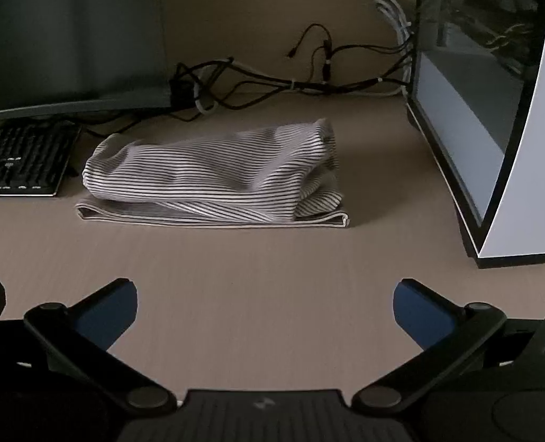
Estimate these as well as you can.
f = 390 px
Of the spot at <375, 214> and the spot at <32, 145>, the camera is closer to the spot at <375, 214>.
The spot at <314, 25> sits 59.6 cm from the camera.
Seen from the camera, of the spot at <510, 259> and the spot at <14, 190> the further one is the spot at <14, 190>.
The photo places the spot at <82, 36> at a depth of 44.0 cm.
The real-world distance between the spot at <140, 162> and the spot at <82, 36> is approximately 19.9 cm.
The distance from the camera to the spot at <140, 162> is 42.8 cm.
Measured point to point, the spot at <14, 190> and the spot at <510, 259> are 63.5 cm apart.
